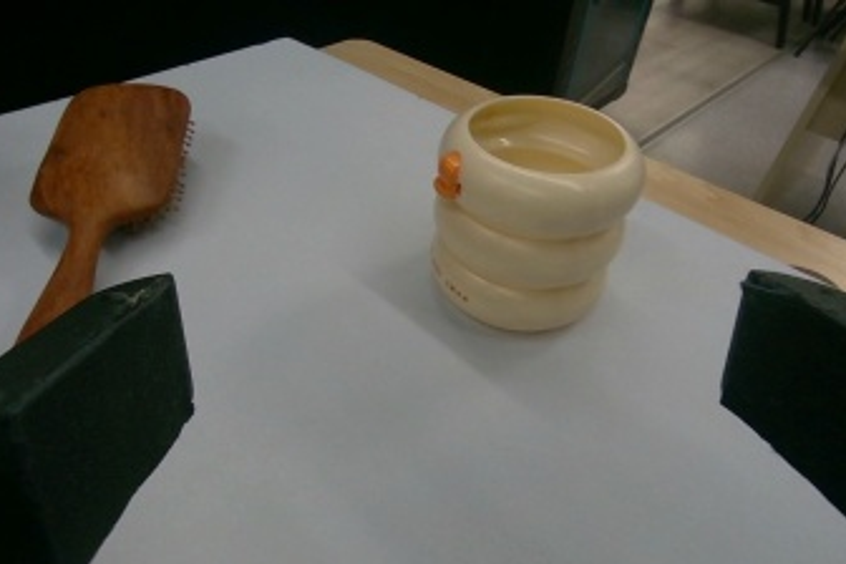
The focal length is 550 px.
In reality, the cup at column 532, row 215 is 101 millimeters wide.
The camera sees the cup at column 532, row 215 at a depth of 248 millimeters.
